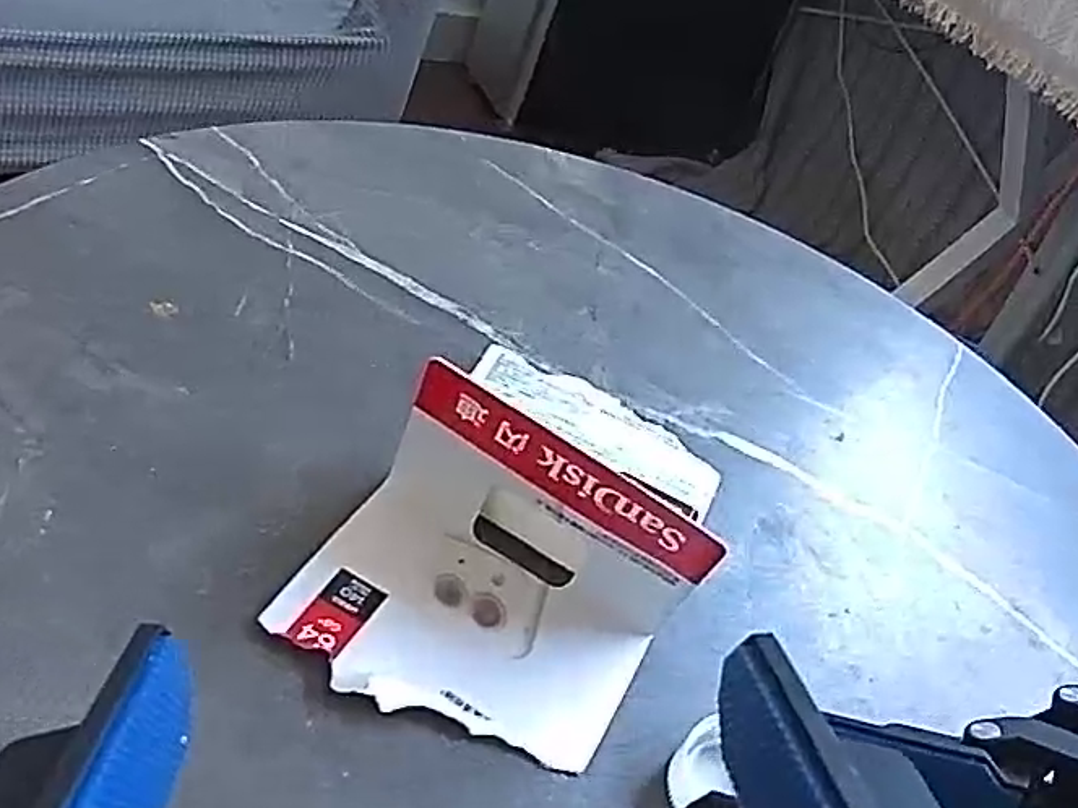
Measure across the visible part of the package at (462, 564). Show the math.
Actual size ≈ 7.4 cm
Opposite edges: (366, 502), (631, 675)
Size in pixels = √((631 - 366)² + (675 - 502)²) = 316 px
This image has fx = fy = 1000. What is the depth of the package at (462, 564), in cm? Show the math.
Distance from the camera = focal length × actual size / size in pixels = 1000 × 7.4 / 316 = 23.4 cm
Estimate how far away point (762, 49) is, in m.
1.622
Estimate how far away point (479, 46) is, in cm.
169.1
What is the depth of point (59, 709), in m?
0.175
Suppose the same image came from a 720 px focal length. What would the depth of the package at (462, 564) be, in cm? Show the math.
Distance from the camera = focal length × actual size / size in pixels = 720 × 7.4 / 316 = 16.9 cm
